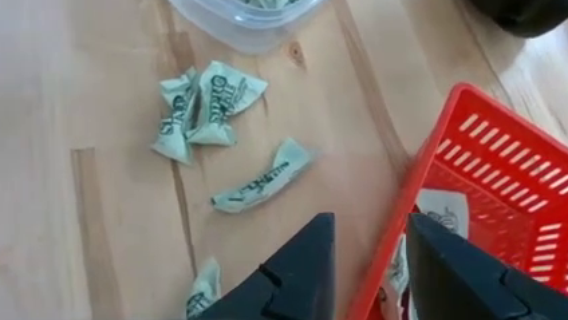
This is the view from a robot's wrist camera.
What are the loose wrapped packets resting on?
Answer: The loose wrapped packets are resting on a wooden surface.
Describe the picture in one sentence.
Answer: A robot gripper hovers over a wooden surface with small pale green wrapped packets, a red plastic basket and part of a clear tub.
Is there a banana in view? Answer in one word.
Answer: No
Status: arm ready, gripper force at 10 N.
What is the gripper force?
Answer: The gripper force is 10 N.
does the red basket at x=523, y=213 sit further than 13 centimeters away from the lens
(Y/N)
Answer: Y
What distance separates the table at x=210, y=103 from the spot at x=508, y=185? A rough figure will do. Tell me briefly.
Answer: Looks like 18 centimeters.
